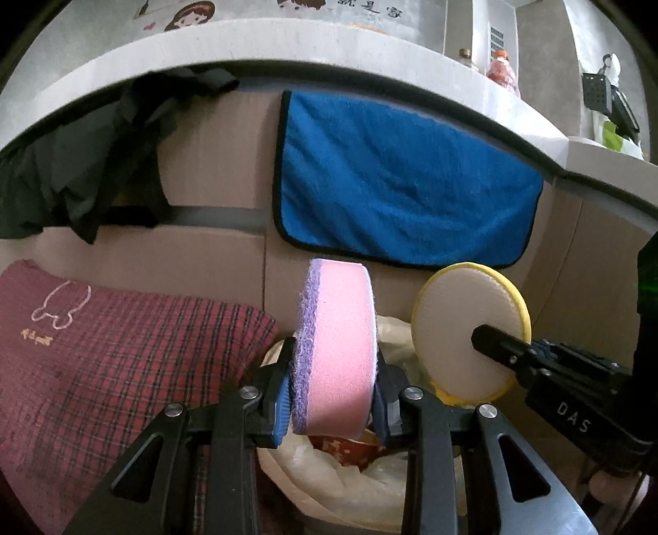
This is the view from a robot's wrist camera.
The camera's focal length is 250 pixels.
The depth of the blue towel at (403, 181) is 24.0 cm.
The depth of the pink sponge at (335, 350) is 8.8 cm.
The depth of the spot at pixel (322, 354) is 8.6 cm.
